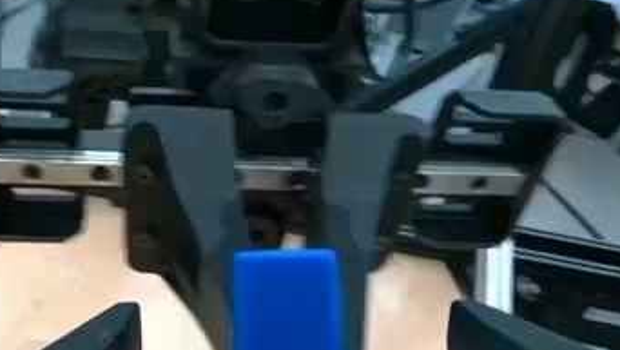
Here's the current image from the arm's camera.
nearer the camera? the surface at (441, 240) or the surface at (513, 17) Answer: The surface at (441, 240).
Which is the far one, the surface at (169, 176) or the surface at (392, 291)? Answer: The surface at (392, 291).
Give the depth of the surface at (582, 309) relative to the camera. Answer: Roughly 59.2 cm.
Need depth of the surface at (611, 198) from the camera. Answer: Roughly 345.9 cm.
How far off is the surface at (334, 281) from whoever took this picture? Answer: Roughly 9.2 cm.
